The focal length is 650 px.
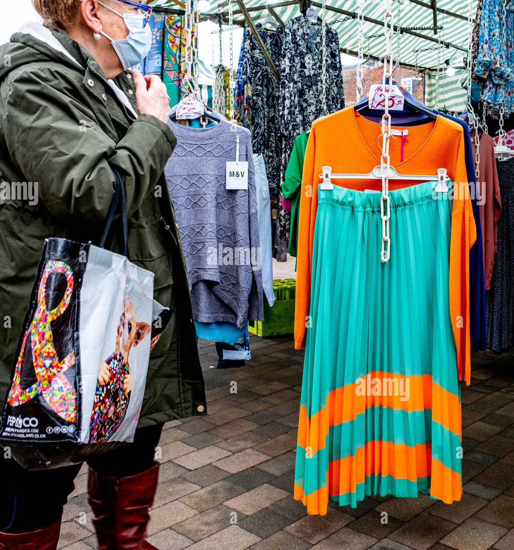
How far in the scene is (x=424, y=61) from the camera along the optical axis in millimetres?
10435

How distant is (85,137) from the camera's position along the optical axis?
159 centimetres

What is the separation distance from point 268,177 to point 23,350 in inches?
155

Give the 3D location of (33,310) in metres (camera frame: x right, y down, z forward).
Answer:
(-0.55, 0.09, 1.57)

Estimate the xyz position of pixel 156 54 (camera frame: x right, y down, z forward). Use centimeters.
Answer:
(-75, -163, 478)

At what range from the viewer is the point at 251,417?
4103 millimetres

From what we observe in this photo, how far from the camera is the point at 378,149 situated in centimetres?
275

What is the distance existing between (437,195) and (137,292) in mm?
1460

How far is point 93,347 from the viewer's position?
5.27ft

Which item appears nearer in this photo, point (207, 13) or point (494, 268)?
point (494, 268)

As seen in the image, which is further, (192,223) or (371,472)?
(192,223)

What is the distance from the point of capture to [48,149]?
61.3 inches

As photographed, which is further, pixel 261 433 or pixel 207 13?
pixel 207 13

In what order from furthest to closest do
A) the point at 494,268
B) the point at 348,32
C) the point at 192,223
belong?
the point at 348,32, the point at 494,268, the point at 192,223

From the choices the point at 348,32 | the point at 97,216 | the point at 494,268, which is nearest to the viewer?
the point at 97,216

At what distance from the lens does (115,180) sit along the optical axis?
5.31 feet

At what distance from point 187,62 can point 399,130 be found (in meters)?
1.78

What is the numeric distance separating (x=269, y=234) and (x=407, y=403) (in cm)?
247

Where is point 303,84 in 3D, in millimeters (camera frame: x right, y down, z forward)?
(360, -1489, 5084)

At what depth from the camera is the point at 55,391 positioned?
60.6 inches

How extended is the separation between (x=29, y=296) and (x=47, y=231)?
179mm

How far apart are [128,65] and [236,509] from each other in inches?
77.5

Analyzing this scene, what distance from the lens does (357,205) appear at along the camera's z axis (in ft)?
8.80
